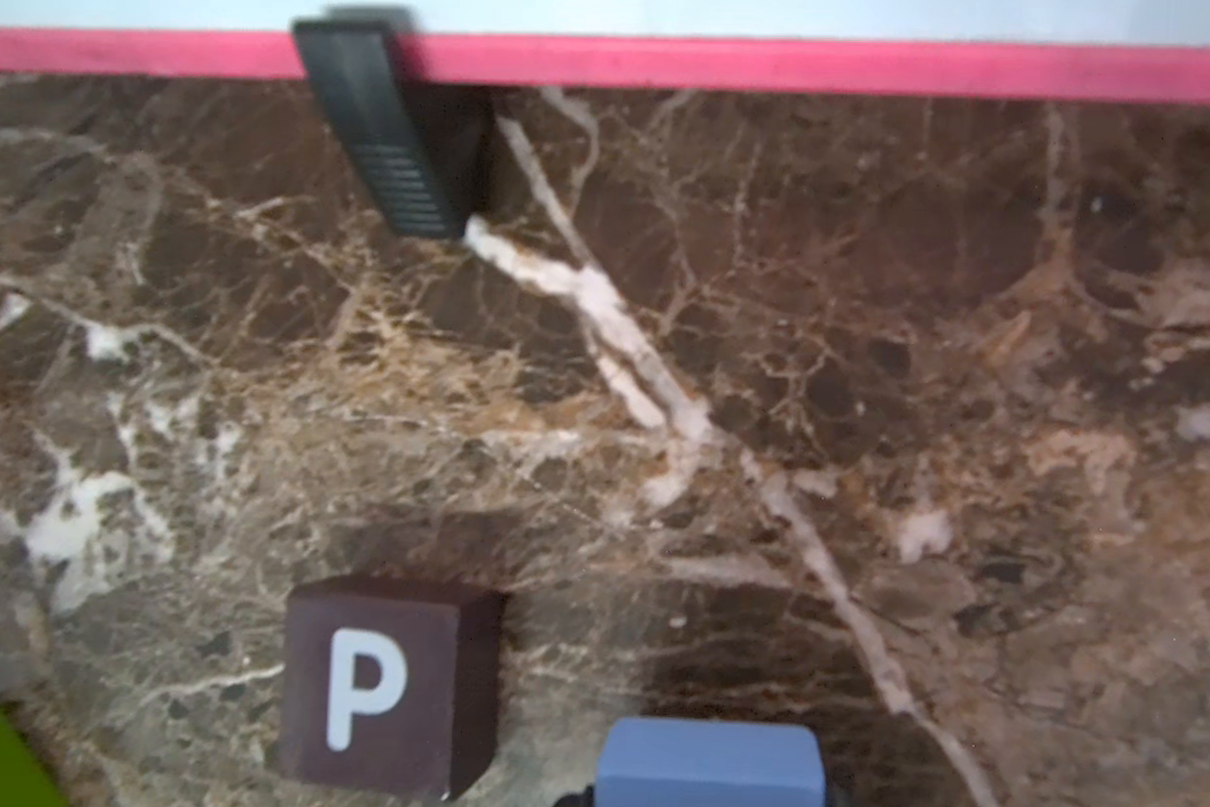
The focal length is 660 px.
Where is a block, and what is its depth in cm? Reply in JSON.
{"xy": [706, 793], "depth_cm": 8.5}
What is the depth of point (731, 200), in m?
0.110
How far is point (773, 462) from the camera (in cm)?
10.9
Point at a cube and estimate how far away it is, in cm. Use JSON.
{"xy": [394, 647], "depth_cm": 10.3}
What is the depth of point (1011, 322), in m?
0.103
